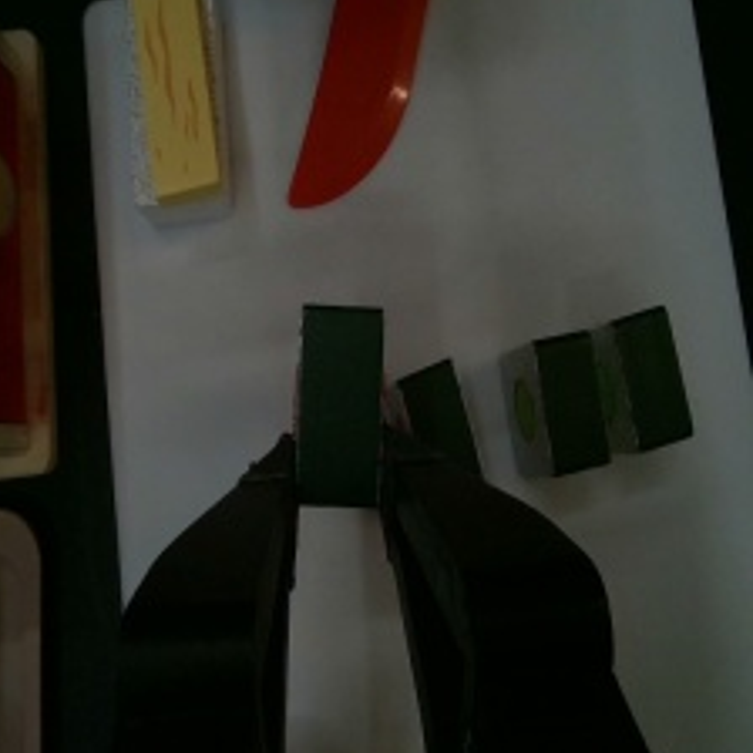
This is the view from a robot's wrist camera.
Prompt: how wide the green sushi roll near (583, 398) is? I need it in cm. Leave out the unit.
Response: 3.5

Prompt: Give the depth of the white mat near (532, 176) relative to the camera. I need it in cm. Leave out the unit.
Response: 22.5

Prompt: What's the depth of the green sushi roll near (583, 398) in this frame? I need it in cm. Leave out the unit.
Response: 18.5

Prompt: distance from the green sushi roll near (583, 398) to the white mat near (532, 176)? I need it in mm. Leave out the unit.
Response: 80

